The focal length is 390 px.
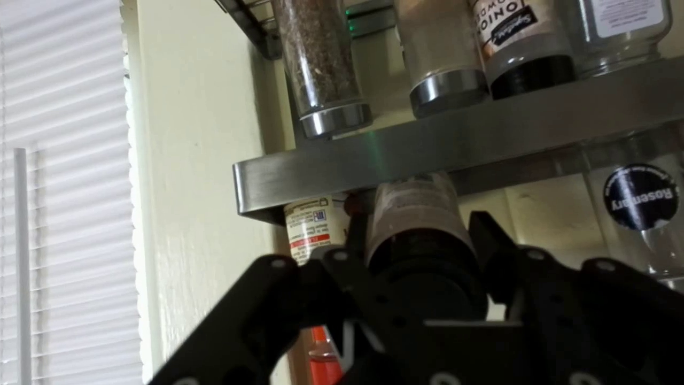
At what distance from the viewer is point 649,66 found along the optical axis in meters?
0.15

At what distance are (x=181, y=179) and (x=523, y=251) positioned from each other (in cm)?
21.8

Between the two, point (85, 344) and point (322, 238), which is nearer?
point (322, 238)

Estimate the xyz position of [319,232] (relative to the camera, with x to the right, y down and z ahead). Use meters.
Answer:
(-0.013, 0.021, 0.207)

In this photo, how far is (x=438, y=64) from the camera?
219mm

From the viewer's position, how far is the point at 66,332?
1.249 ft

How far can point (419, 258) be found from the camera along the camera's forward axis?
12.8cm

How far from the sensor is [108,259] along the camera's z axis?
0.38 m

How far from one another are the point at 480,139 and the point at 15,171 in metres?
0.49

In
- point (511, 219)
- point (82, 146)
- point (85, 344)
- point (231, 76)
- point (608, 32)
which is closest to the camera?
point (608, 32)

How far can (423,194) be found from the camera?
162 millimetres

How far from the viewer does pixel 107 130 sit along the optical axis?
408 mm

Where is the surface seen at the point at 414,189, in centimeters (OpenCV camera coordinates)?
(3.0, -0.2, 16.5)

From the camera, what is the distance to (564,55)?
203 mm

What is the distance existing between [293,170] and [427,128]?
63 mm

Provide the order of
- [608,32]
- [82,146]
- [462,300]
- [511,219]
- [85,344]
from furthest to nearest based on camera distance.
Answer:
[82,146] → [85,344] → [511,219] → [608,32] → [462,300]

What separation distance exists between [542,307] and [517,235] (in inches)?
6.02

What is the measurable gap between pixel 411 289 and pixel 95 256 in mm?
373

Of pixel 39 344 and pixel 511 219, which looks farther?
pixel 39 344

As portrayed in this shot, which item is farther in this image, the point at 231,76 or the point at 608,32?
the point at 231,76

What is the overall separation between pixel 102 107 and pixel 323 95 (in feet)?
1.01

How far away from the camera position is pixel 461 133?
0.17m

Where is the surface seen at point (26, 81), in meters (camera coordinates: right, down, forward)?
(-0.357, -0.126, 0.441)
